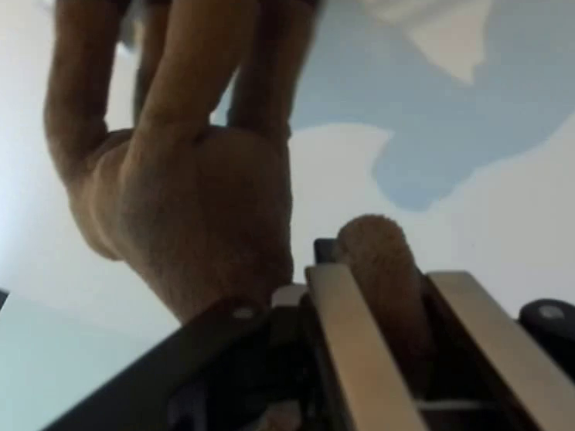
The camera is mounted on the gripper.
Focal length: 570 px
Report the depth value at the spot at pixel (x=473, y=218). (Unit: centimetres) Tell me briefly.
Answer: The spot at pixel (x=473, y=218) sits 36.0cm from the camera.
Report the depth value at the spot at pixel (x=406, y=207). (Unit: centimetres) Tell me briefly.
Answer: The range from the camera to the spot at pixel (x=406, y=207) is 36.2cm.
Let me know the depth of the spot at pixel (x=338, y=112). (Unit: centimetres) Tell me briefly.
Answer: The spot at pixel (x=338, y=112) appears at a camera distance of 30.5cm.
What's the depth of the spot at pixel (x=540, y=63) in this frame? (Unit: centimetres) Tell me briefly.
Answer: Seen from the camera, the spot at pixel (x=540, y=63) lies at a depth of 25.9cm.
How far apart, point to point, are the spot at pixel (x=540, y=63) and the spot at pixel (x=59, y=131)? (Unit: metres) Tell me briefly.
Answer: Straight-line distance, the spot at pixel (x=540, y=63) to the spot at pixel (x=59, y=131): 0.207m.
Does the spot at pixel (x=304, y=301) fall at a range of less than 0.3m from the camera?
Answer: yes
